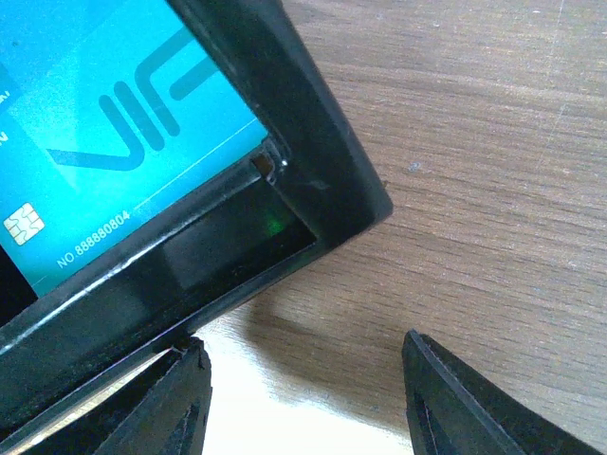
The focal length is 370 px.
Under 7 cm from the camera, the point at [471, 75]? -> No.
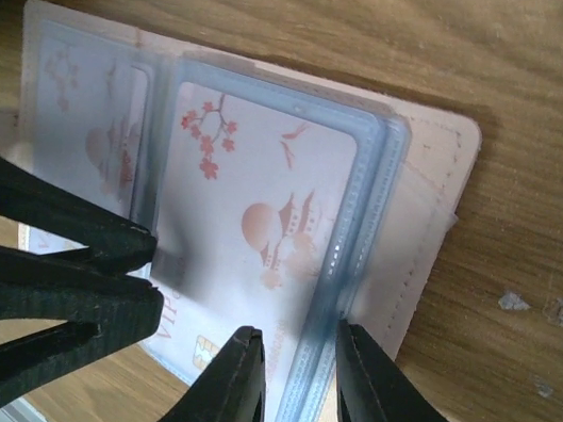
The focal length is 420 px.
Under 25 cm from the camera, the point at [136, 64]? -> Yes.
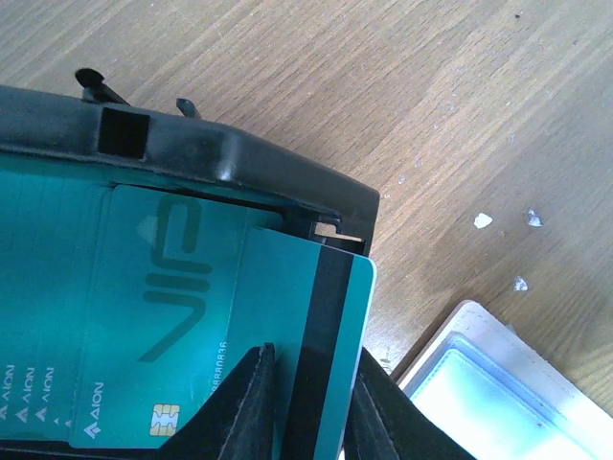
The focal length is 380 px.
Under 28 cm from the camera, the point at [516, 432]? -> Yes.
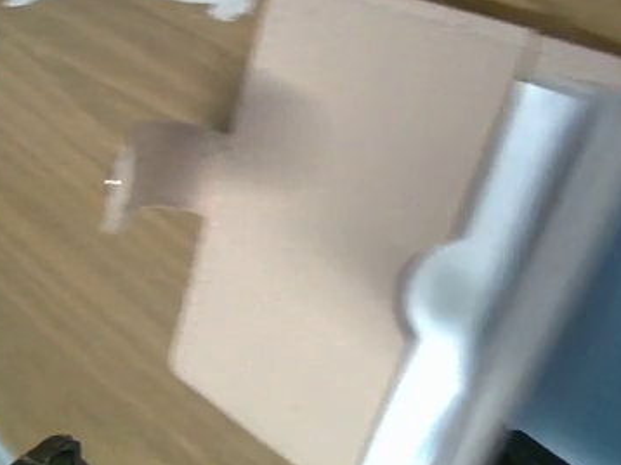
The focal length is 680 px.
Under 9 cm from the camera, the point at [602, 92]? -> No.
